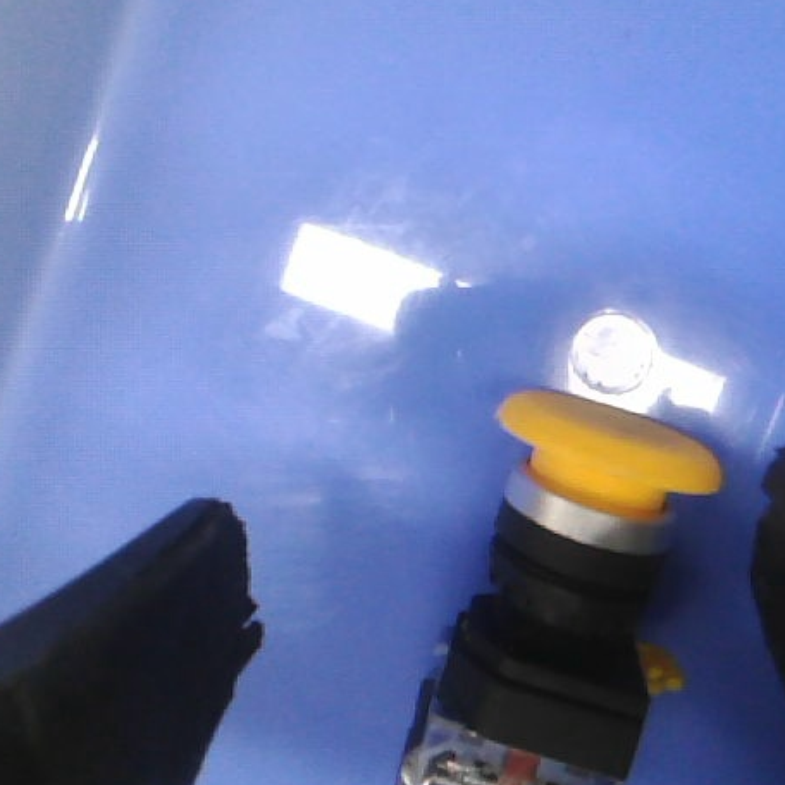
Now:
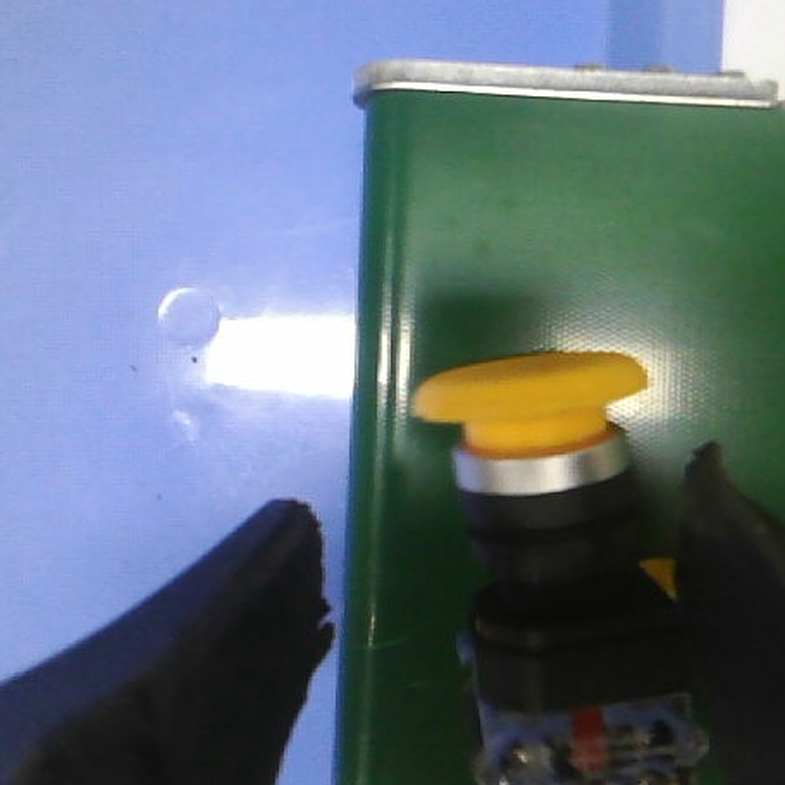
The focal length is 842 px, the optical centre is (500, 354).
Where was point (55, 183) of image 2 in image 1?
[485, 115]
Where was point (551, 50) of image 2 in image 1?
out of view
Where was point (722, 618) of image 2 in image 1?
on the gripper
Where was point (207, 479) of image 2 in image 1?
hidden
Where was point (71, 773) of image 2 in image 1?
on the gripper
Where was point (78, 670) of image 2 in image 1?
on the gripper
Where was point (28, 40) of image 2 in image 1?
out of view
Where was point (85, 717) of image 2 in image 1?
on the gripper
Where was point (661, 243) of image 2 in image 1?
out of view
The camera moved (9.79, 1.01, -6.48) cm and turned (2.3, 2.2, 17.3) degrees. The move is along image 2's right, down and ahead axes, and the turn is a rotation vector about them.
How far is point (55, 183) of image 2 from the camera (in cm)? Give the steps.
In image 1: (485, 115)
Lens distortion: small
With the camera's turn undone = (485, 115) rotated by (-2.3, -2.2, -17.3) degrees = (389, 170)
Shift in x = 389 - 55 = 334 px
Pixels from centre = 389 - 500 = -111 px
Depth = (focal length * move right - pixels from centre * move ahead) / shift = (842 * 9.79 - (-111) * (-6.48)) / 334 = (8243.18 - 719.28) / 334 = 7523.9 / 334 = 22.5 cm
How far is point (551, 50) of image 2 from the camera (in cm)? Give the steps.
In image 1: out of view, so can't triangulate
Depth ≈ 23.1 cm
